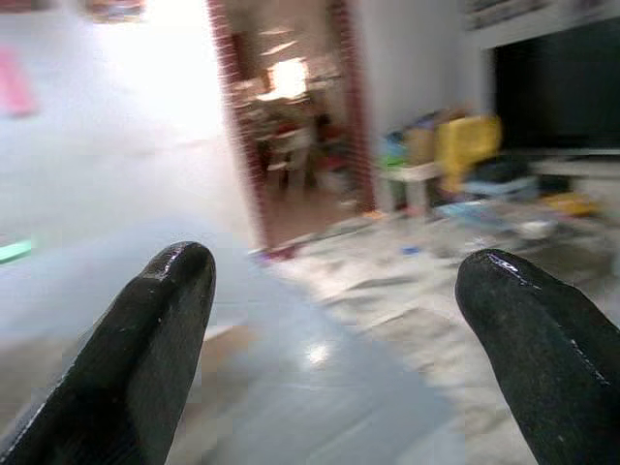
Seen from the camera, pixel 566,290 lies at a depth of 7cm.
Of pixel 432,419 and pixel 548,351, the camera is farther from pixel 432,419.
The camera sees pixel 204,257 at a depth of 9cm.
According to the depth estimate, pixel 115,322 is 6cm from the camera.
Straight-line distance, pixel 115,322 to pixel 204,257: 3cm.
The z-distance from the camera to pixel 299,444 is 23cm.
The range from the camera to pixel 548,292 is 7cm.
